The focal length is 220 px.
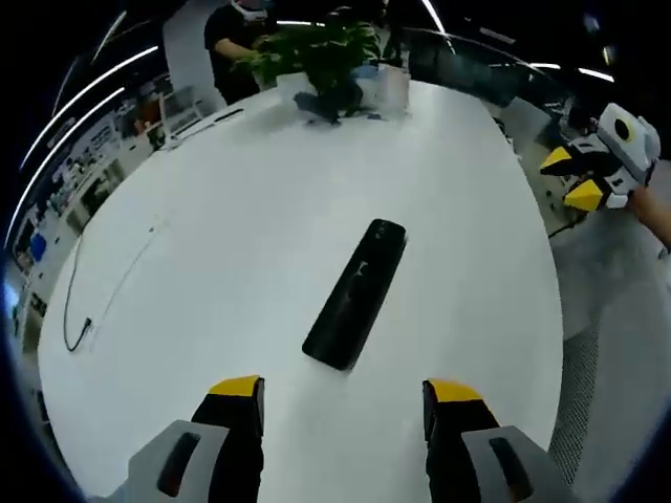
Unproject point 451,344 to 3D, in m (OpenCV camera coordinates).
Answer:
(0.086, 0.060, 0.165)

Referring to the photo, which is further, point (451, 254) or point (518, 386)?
point (451, 254)

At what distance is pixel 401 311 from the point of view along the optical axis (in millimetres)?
182

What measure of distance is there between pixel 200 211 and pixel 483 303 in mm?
375

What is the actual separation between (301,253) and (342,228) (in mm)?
51

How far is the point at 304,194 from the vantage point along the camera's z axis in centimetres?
26.8

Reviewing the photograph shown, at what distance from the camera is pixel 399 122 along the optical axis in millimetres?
427

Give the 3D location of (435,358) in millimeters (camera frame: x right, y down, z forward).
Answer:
(70, 69, 159)

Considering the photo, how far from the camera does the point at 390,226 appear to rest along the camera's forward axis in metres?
0.21

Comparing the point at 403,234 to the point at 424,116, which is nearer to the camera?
the point at 403,234

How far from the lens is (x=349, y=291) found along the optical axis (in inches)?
6.92

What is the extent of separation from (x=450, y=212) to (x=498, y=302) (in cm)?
12.6

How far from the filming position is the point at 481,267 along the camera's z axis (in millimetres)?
205

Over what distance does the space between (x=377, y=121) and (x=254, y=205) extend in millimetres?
368

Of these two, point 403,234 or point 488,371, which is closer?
point 488,371

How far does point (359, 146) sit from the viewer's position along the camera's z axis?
34.3 cm

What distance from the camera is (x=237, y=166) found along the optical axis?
12.87 inches

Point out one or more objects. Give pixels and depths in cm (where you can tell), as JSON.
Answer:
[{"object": "black remote control", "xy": [356, 294], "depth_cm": 17.6}, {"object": "person", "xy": [236, 31]}, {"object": "potted plant", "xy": [325, 52]}, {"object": "round white table", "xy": [210, 210], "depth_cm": 26.3}, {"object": "thin cable", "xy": [65, 311]}, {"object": "clear container", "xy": [390, 84]}]
